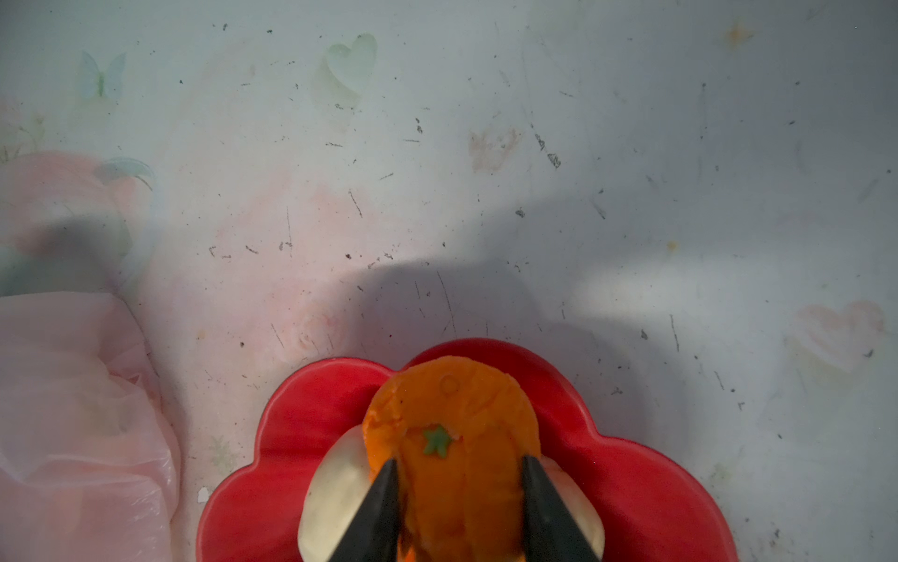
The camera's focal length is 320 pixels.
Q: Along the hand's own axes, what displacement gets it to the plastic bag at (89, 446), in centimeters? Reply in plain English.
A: The gripper should go 20.5 cm left, 6.3 cm down and 6.3 cm forward.
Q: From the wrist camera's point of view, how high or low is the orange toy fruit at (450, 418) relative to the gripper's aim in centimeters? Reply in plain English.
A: Nudge it 1.9 cm up.
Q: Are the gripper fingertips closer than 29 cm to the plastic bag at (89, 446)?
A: Yes.
